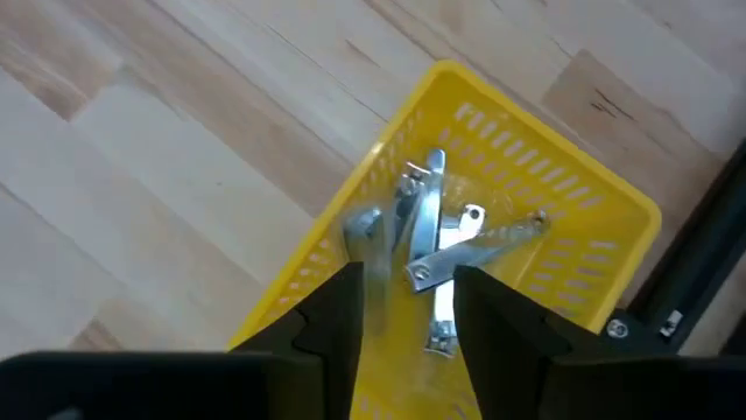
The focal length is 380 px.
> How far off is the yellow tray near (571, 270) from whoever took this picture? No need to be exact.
About 0.18 meters.
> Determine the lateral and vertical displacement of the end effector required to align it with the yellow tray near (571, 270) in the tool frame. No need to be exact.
Right: 0.08 meters, down: 0.03 meters.
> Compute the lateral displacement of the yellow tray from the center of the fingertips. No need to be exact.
Right: 0.08 meters.
